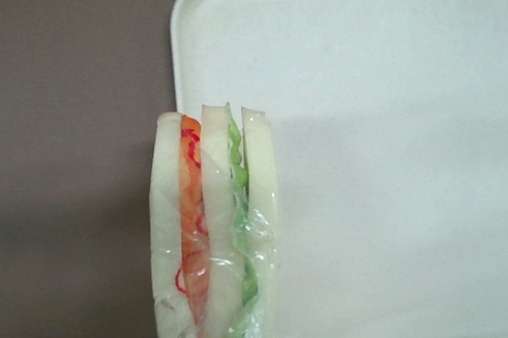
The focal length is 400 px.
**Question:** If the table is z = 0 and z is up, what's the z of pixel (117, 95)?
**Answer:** 0.0 cm

